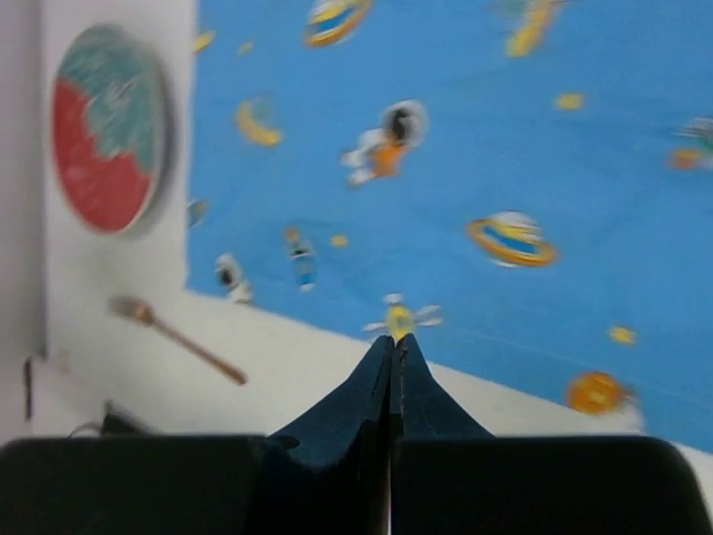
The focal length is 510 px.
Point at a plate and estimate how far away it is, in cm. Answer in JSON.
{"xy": [110, 128], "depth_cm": 53.0}
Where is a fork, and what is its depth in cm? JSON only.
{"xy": [175, 338], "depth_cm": 53.3}
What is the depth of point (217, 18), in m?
0.447
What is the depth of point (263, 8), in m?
0.415
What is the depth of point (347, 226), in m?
0.395
